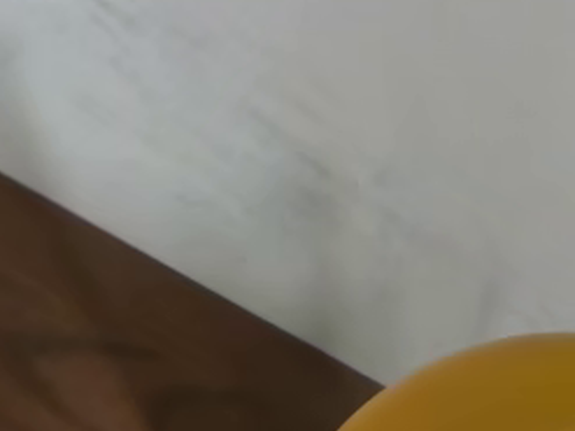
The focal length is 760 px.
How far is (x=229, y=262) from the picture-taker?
0.507 metres

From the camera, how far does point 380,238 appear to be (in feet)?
1.589

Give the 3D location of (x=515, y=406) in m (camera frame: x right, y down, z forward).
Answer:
(0.024, 0.020, 0.078)

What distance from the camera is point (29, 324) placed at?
16.36 inches

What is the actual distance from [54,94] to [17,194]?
0.255ft

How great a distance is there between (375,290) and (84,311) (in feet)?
0.646

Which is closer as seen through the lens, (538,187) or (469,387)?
(469,387)

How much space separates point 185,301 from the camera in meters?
0.509

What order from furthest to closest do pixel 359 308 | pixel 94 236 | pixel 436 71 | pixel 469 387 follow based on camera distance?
1. pixel 359 308
2. pixel 94 236
3. pixel 436 71
4. pixel 469 387

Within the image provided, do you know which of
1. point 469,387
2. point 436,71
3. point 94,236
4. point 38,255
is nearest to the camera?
point 469,387

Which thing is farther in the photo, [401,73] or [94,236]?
[94,236]

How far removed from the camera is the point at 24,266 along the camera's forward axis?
1.416 ft

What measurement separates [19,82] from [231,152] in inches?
4.64

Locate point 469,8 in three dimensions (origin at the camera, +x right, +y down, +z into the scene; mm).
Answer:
(84, -96, 359)

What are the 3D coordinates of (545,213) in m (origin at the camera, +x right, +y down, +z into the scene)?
(0.157, -0.001, 0.460)

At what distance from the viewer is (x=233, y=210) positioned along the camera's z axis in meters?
0.469

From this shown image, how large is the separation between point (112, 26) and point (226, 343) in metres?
0.236

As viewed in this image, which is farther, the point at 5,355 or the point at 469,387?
the point at 5,355

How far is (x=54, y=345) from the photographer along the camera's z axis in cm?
42.1

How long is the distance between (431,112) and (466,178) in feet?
0.179

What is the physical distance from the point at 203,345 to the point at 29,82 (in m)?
0.202

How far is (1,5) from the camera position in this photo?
14.46 inches

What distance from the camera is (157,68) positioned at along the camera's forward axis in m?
0.392
